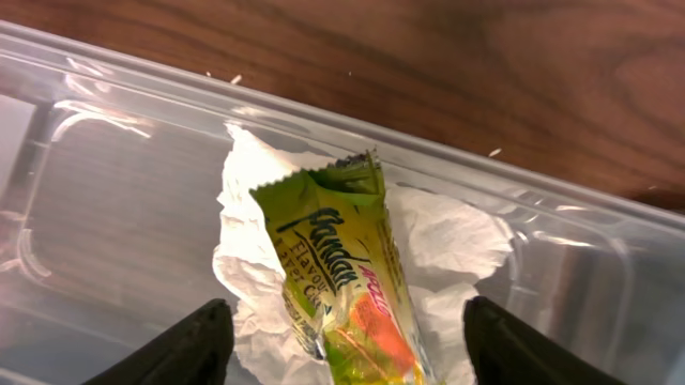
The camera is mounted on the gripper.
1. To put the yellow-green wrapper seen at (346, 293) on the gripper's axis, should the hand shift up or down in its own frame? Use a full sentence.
To aim directly at the yellow-green wrapper seen at (346, 293), the end effector must shift, in its own frame, down.
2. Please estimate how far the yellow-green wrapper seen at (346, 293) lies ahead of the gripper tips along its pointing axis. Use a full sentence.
The fingertips would draw even with the yellow-green wrapper seen at (346, 293) after a forward move of 3.9 centimeters.
